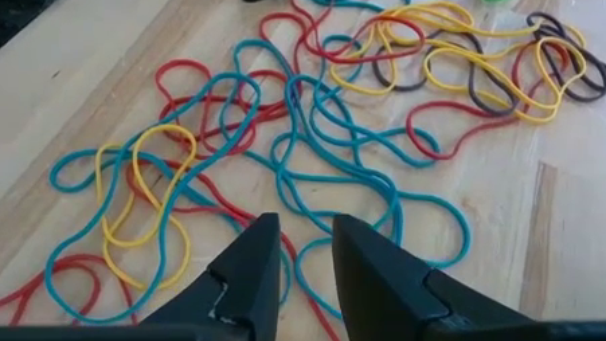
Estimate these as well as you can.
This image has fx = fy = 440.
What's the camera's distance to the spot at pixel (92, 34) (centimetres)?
Close to 26.3cm.
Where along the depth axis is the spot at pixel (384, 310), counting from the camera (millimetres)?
Close to 77mm.
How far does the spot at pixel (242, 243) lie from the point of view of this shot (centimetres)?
Looks like 8.6cm.
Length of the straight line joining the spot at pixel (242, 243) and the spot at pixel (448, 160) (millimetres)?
Best guess: 188mm.
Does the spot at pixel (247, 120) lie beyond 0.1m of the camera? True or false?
True.
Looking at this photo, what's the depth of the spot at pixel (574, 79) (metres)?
Somewhere near 0.292m.
